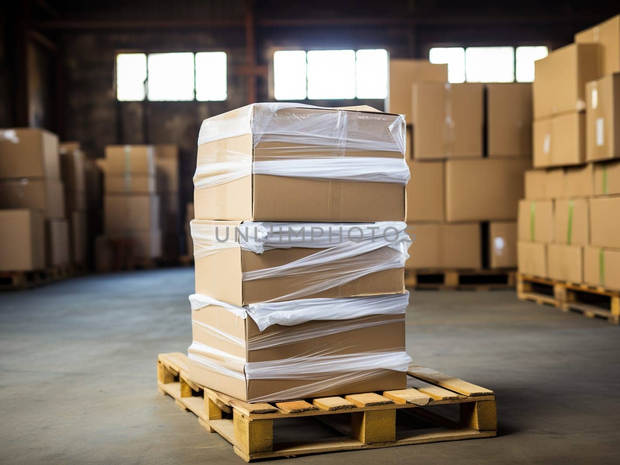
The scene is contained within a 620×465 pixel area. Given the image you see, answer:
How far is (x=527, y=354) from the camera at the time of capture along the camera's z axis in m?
4.35

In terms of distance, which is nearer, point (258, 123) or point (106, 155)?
point (258, 123)

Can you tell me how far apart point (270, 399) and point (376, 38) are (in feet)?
42.8

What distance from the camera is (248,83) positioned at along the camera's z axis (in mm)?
14485

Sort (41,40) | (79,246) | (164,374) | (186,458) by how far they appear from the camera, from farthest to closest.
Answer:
(41,40)
(79,246)
(164,374)
(186,458)

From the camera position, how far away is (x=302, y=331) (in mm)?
2686

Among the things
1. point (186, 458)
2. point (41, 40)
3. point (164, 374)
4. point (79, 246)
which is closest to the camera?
point (186, 458)

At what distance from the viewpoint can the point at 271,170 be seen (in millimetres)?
2649

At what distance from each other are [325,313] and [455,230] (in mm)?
5596

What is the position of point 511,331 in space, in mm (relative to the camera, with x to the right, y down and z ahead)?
(1527, 752, 5206)

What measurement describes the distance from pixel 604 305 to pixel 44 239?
7269 millimetres

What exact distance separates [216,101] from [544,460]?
43.6 feet

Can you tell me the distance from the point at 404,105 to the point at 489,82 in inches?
40.3

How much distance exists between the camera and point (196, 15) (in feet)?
48.6

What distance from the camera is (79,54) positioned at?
1505 centimetres

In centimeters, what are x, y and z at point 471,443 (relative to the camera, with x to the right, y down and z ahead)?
(62, 80, 262)

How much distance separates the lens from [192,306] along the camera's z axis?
311 centimetres

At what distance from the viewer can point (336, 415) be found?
3.04m

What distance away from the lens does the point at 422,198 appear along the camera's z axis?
315 inches

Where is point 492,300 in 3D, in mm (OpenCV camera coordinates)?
(1902, 711, 7153)

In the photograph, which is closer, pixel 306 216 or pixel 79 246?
pixel 306 216

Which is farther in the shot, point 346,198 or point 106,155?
point 106,155

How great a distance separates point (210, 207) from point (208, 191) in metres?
0.08
